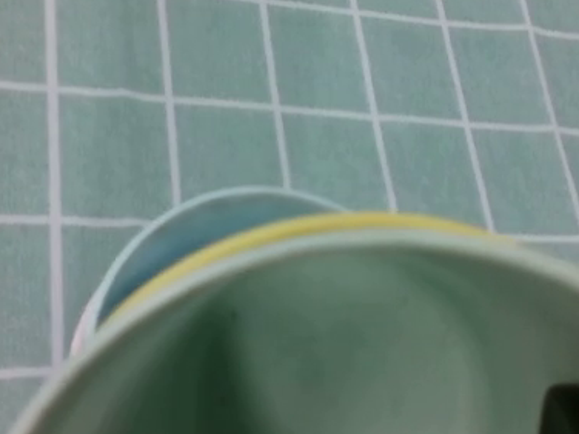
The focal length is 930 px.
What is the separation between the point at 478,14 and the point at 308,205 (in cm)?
13.7

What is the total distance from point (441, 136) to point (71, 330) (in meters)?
0.163

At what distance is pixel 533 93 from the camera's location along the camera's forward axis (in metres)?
0.389

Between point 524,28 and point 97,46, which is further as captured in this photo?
point 524,28

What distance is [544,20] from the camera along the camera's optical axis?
41.2cm

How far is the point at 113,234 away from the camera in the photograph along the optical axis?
29.2cm

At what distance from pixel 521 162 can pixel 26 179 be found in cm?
19.1

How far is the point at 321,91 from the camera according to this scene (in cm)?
34.9

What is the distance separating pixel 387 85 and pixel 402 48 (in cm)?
2.2

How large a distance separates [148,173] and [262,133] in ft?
0.154

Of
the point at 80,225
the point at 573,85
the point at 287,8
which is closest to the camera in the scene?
the point at 80,225

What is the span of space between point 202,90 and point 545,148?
142 millimetres

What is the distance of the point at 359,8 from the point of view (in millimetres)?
376

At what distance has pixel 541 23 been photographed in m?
0.411

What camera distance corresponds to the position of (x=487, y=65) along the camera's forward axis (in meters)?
0.387

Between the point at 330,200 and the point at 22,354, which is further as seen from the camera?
the point at 330,200

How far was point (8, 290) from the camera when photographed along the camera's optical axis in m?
0.271

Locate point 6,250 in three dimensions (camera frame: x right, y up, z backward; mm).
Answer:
(-85, -10, -277)

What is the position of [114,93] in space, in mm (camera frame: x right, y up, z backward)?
(-60, 43, -315)

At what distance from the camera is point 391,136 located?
0.351 meters

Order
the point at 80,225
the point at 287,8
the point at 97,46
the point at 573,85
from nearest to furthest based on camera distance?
the point at 80,225
the point at 97,46
the point at 287,8
the point at 573,85

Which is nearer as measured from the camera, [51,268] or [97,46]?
[51,268]

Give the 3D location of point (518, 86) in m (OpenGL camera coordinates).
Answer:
(0.094, 0.054, -0.387)
